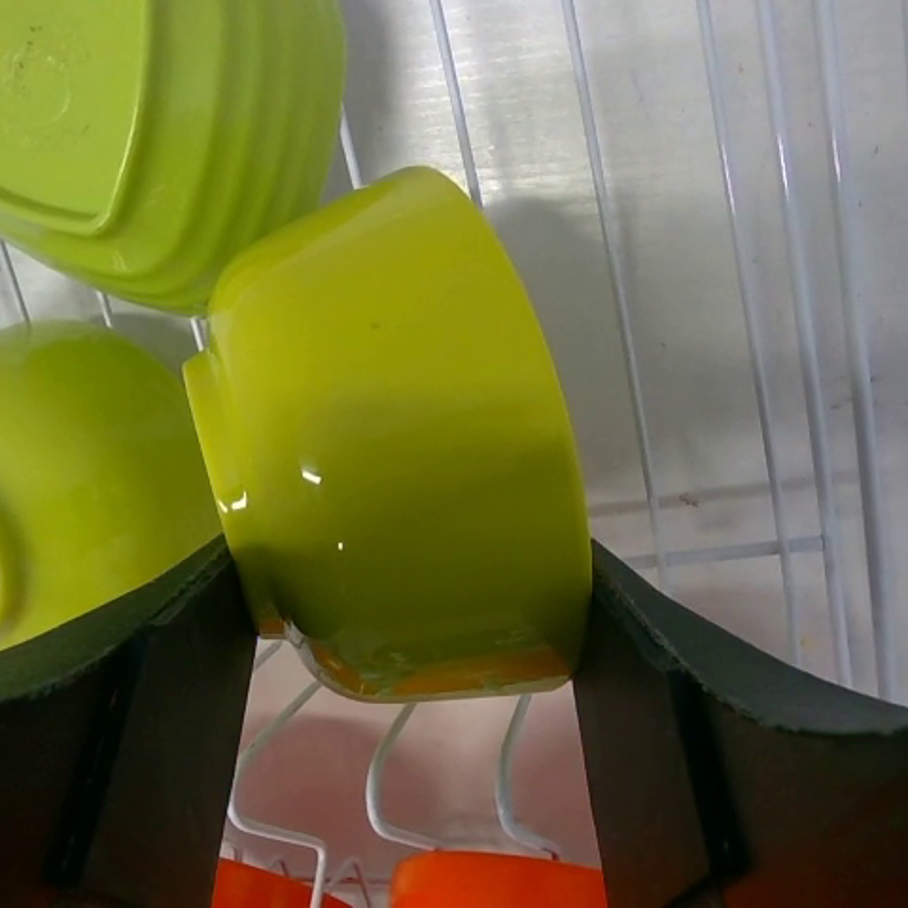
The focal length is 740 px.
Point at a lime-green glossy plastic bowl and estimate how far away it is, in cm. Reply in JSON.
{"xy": [379, 405], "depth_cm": 11.2}
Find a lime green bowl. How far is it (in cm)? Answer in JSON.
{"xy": [131, 140], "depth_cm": 15.7}
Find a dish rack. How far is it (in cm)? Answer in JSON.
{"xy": [768, 212], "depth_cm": 19.2}
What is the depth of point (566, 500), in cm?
11.4
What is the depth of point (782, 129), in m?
0.19
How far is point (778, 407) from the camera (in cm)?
20.5
